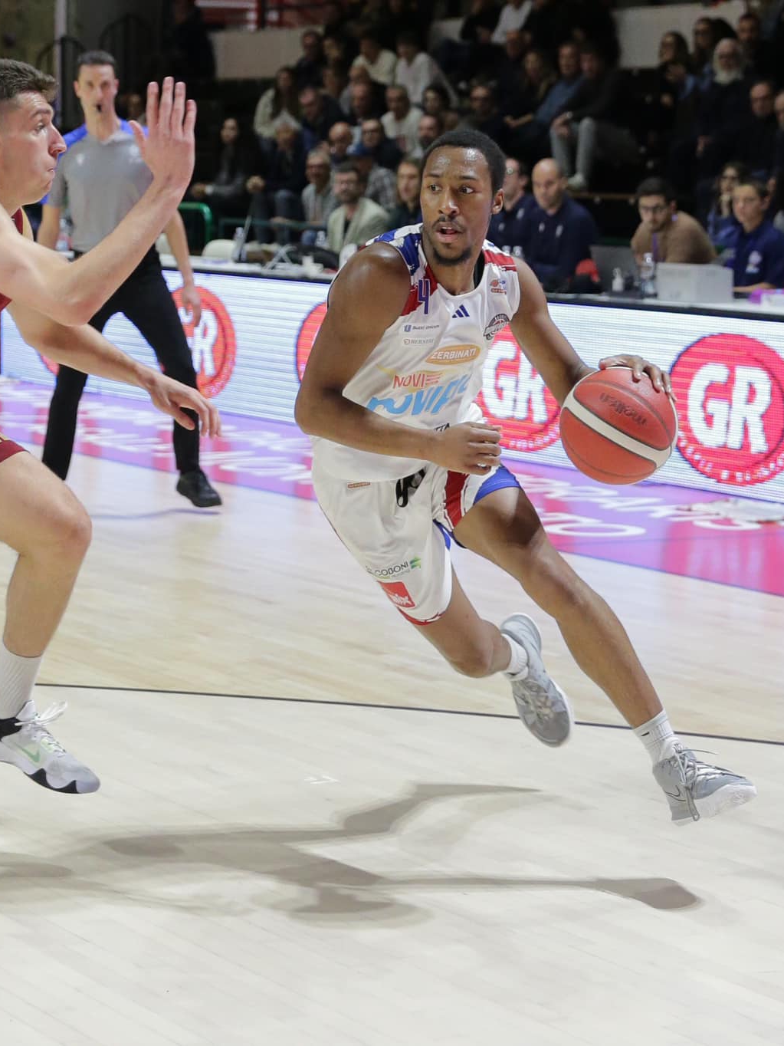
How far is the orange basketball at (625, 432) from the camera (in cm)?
443.4
